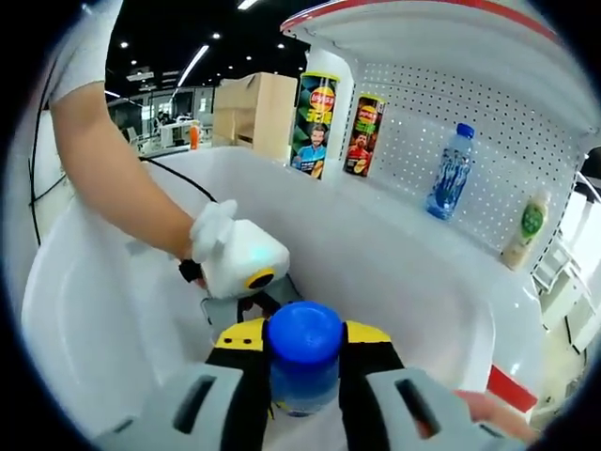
How far away from the viewer does the pegboard shelf @ [413, 211] sit in inches? A rough figure will do.
14
Of the blue cap @ [303, 336] and the spot at pixel [276, 112], which one is farther from the camera?
spot at pixel [276, 112]
Which one is more distant from the lens: the spot at pixel [372, 315] or the spot at pixel [331, 169]?
spot at pixel [331, 169]
Distance of the spot at pixel [285, 196] from the lens in inches? A rough figure will do.
9
